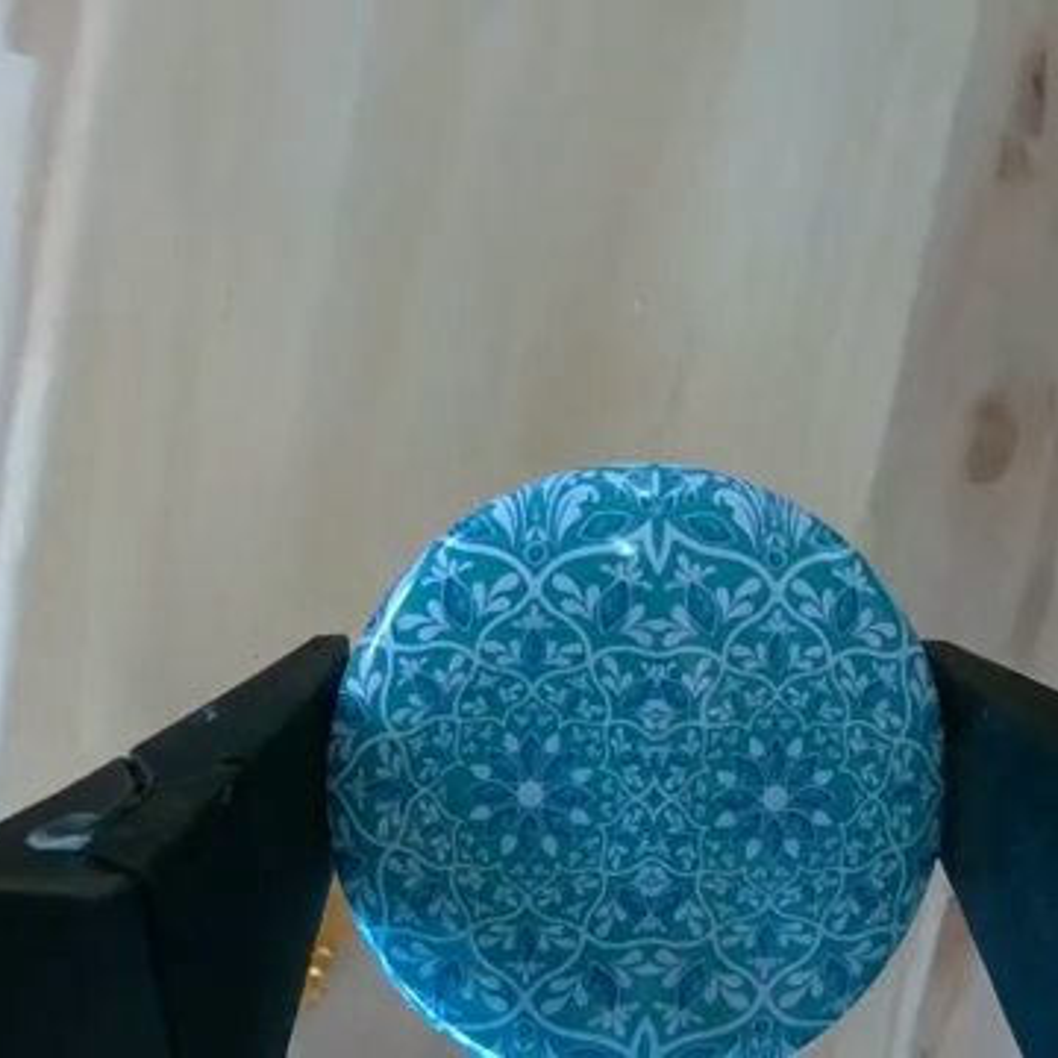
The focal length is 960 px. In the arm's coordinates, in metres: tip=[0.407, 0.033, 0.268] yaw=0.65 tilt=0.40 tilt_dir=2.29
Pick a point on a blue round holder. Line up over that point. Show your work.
Blue round holder: pixel (636, 753)
Spot straight below the gripper: (636, 702)
Error right in the image ≈ -0.001 m
Error up in the image ≈ -0.002 m
Image right, in the arm's axes = (cos(yaw), sin(yaw)) = (cos(0.65), sin(0.65)) = (0.796, 0.605)
Image up, in the arm's axes = (-sin(yaw), cos(yaw)) = (-0.605, 0.796)
Move = error right * image right + error up * image up = -0.001 * (0.796, 0.605) + (-0.002) * (-0.605, 0.796) = (0.000, -0.002) m
Target = tip + move = (0.407, 0.033) + (0.000, -0.002) = (0.407, 0.031) m
Length of the move = sqrt(0.000^2 + (-0.002)^2) = 0.002 m
Lined up to begin with (within 0.02 m)? 0.002 < 0.02, so yes
